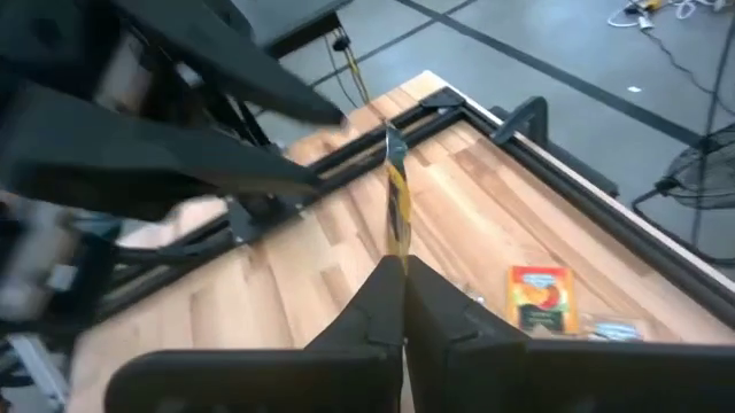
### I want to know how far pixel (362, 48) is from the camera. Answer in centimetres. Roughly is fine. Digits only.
276

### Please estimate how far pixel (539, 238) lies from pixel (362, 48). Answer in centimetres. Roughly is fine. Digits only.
263

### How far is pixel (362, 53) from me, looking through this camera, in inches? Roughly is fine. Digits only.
107

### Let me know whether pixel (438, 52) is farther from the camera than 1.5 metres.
yep

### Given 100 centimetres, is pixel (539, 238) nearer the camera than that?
yep

